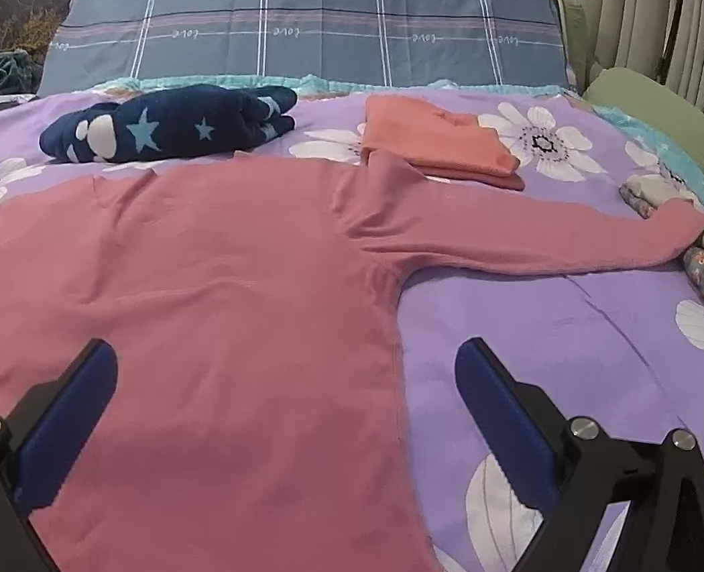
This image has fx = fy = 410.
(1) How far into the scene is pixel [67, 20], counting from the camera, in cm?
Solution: ~74.7 centimetres
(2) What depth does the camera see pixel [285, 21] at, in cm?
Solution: ~86.0 centimetres
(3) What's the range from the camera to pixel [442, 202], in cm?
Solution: ~37.5 centimetres
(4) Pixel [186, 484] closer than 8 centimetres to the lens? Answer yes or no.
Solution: no
